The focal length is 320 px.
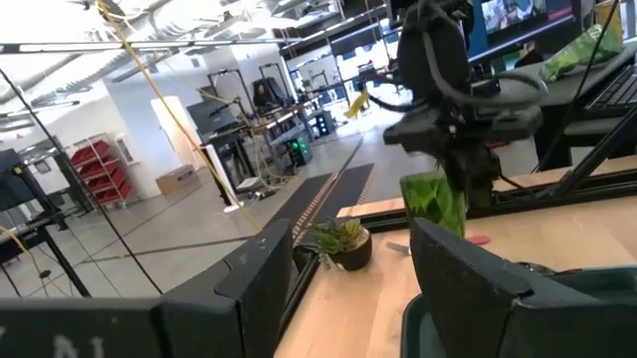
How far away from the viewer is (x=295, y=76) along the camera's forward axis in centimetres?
560.3

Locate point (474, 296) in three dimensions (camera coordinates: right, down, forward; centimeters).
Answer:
(3.3, 2.5, 6.8)

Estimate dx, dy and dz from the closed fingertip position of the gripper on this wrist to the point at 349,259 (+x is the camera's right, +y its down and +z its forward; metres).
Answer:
(0.048, 0.137, 0.543)

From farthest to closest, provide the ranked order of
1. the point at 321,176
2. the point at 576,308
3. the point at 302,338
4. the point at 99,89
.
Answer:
the point at 99,89
the point at 321,176
the point at 302,338
the point at 576,308

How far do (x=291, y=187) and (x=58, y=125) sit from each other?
436.7cm

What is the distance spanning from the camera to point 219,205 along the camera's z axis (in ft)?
14.98

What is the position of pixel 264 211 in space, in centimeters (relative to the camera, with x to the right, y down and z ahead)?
(-66.8, 34.2, 379.1)

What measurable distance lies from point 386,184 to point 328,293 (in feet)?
8.93

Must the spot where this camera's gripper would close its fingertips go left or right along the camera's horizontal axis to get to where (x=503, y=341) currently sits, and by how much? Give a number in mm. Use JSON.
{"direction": "right", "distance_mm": 24}

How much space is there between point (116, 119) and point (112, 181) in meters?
1.10

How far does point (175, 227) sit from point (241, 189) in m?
1.00

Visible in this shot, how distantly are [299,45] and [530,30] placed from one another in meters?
4.94

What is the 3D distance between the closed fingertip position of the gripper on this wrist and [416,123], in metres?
0.33

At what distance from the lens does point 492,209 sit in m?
0.69

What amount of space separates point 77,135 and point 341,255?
6587 mm

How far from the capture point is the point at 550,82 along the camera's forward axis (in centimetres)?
93.9

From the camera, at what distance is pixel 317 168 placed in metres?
4.68

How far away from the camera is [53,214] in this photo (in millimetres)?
2233

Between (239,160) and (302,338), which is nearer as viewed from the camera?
(302,338)

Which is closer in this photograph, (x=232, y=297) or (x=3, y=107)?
(x=232, y=297)

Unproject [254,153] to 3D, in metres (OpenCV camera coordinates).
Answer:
(-1.024, -0.439, 4.946)

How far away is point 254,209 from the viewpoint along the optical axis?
398.2cm

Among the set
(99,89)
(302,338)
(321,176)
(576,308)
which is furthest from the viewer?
(99,89)

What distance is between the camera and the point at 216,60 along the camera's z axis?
563.3cm

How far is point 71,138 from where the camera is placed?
5532 millimetres

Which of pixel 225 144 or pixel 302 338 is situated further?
pixel 225 144

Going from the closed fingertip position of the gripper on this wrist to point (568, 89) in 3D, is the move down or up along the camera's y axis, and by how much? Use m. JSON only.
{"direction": "up", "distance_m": 0.267}
